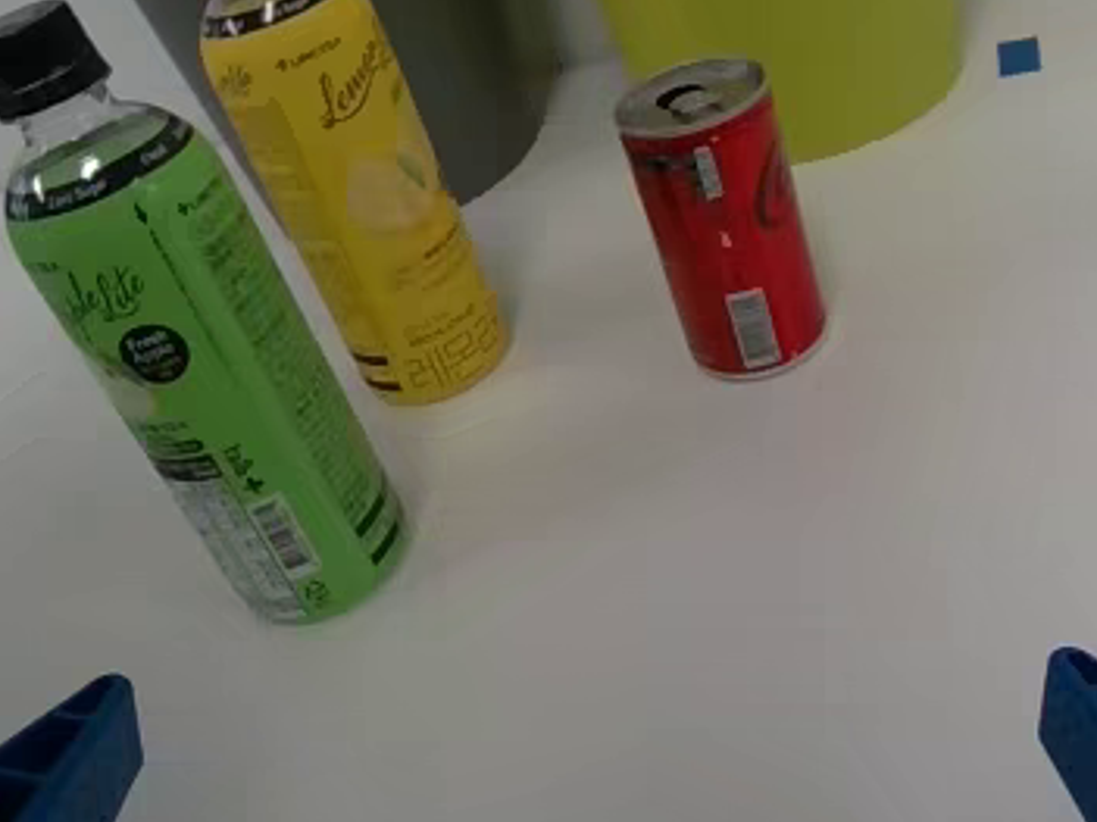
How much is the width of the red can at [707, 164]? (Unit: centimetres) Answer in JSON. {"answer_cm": 4.8}
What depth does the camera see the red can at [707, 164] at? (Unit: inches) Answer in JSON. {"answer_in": 15.5}
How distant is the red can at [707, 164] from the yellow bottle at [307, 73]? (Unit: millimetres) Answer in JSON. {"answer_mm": 141}
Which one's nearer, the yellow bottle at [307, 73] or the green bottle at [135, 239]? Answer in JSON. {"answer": "green bottle"}
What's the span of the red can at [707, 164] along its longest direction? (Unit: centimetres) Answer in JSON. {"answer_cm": 11.2}
